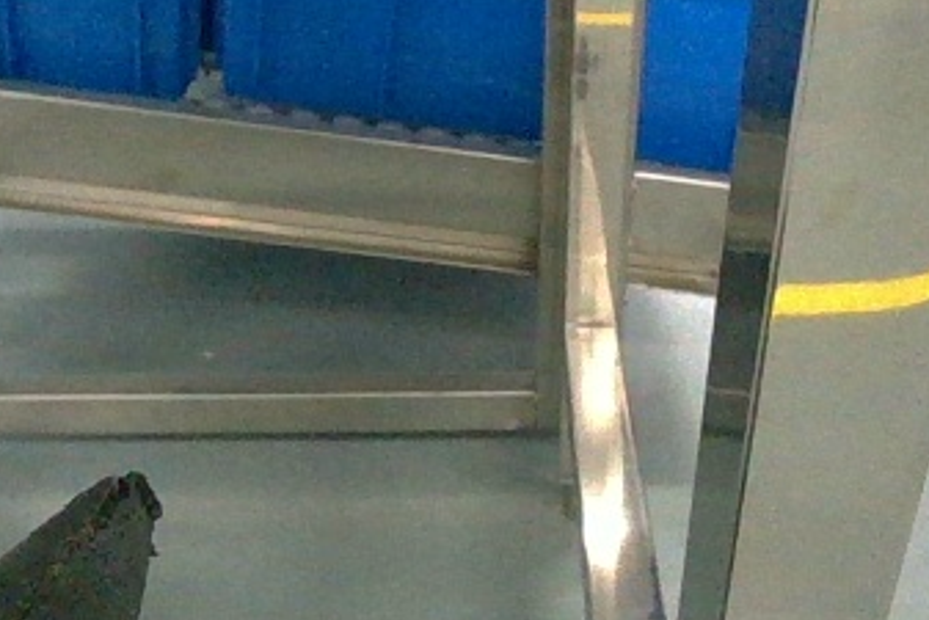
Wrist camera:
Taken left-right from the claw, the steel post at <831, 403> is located fifty-six millimetres right.
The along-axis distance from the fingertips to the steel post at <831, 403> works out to ninety-five millimetres.
